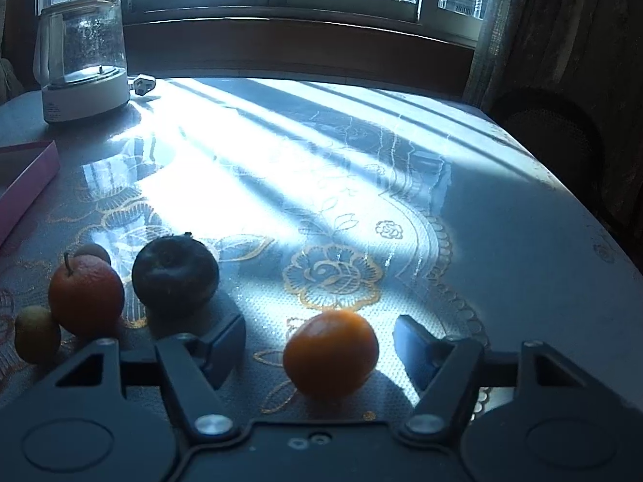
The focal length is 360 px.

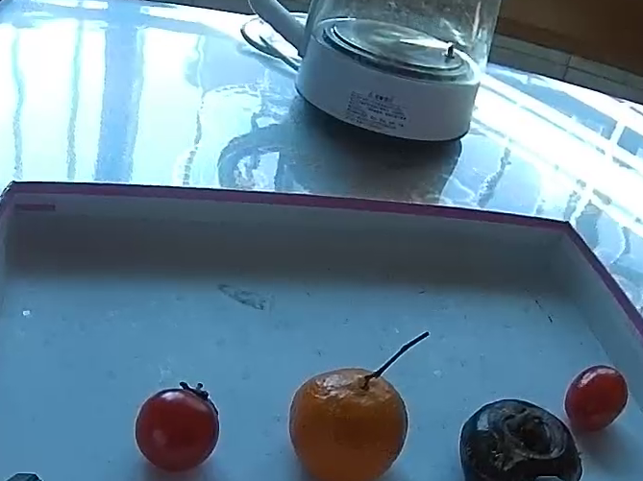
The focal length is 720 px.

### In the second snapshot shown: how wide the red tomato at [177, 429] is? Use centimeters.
2.9

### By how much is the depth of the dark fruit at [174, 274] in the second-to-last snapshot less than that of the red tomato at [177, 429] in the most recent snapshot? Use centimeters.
7.5

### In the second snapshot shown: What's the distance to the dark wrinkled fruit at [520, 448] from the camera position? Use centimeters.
25.2

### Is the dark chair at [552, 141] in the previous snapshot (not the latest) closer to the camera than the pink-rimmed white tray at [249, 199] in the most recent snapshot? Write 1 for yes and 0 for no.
0

